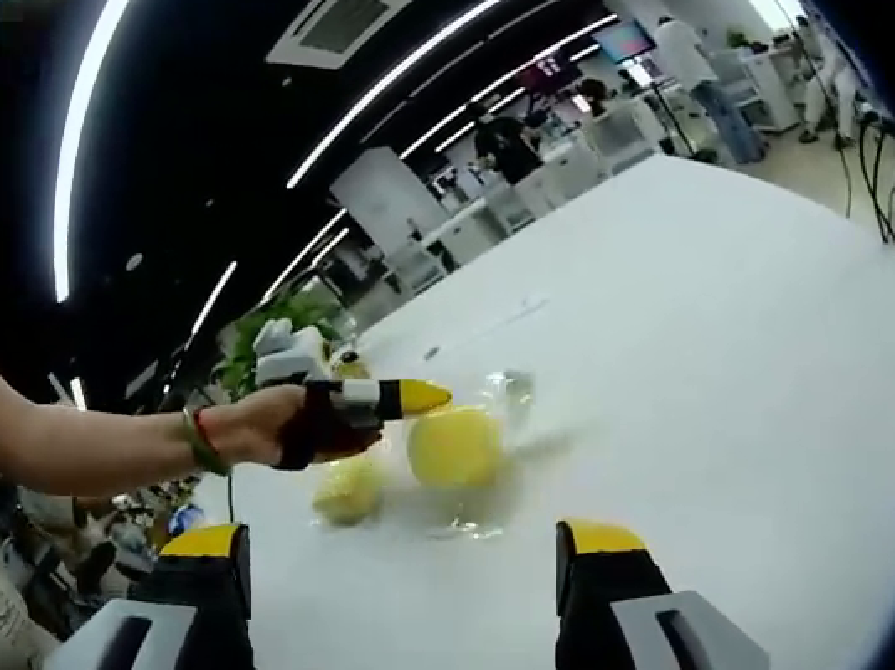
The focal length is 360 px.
| closer: the plant at pixel 304,312 or the round yellow block at pixel 453,444 | the round yellow block |
| the round yellow block at pixel 453,444 est. width | 8 cm |
| line length the round yellow block at pixel 453,444 to the plant at pixel 304,312 | 76 cm |
